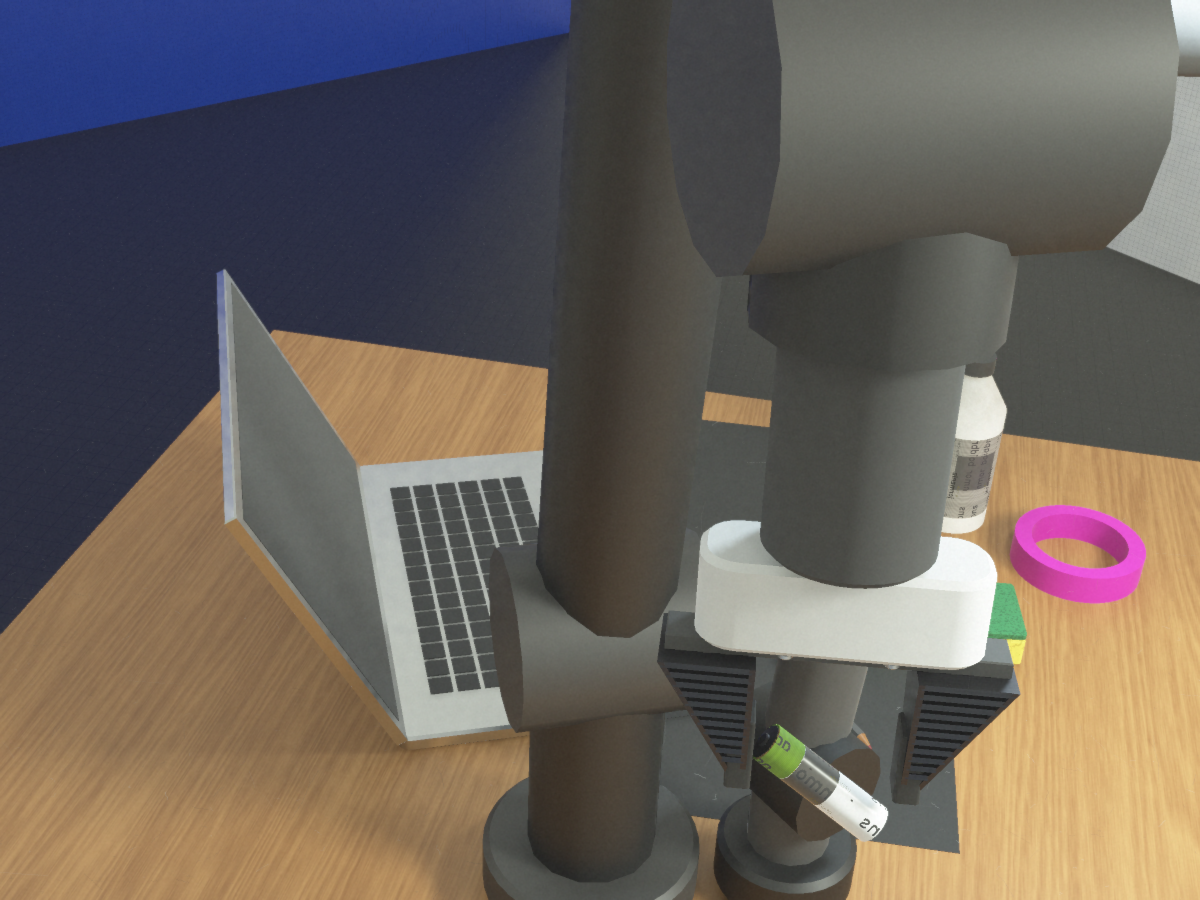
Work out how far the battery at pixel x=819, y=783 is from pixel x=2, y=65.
I'd say 398.2 cm.
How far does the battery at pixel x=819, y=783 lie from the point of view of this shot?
Maybe 51.7 cm.
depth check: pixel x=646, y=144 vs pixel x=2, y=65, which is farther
The more distant is pixel x=2, y=65.
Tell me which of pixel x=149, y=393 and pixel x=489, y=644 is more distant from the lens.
I'd go with pixel x=149, y=393.
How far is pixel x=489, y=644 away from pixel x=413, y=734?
approx 10.6 cm
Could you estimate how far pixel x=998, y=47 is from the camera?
Around 38.1 cm.
